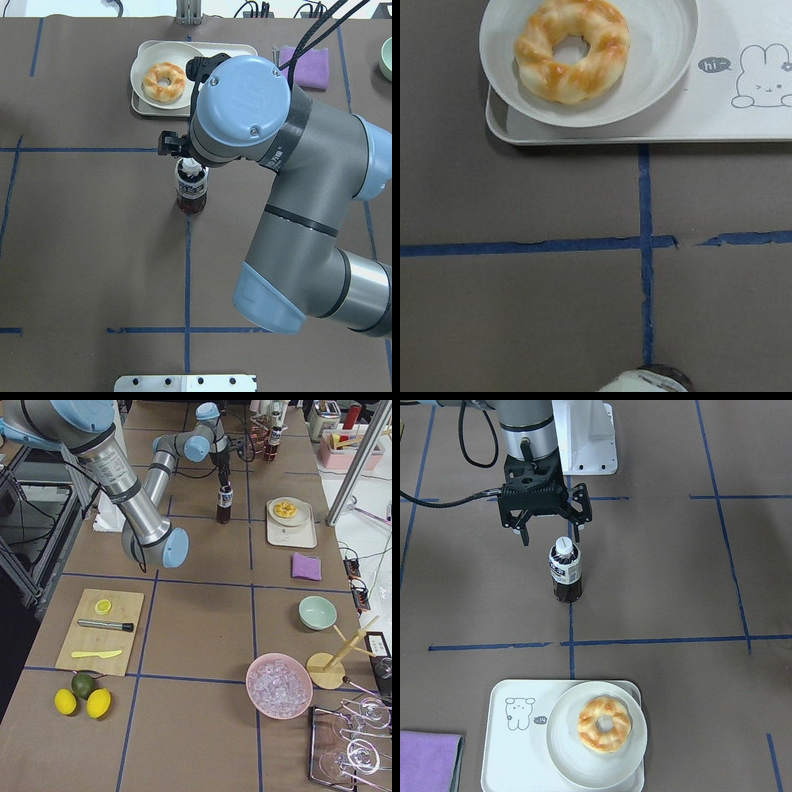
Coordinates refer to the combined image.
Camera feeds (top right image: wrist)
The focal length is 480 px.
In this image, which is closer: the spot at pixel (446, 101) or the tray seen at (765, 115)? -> The tray seen at (765, 115).
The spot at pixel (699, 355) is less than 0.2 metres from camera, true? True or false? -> False.
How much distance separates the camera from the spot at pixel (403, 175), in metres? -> Approx. 0.450 metres.
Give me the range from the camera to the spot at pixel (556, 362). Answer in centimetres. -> Approx. 37.3 centimetres.
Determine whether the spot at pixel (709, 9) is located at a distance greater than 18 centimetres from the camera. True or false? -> True.
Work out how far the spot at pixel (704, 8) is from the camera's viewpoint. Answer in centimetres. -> Approx. 44.5 centimetres.
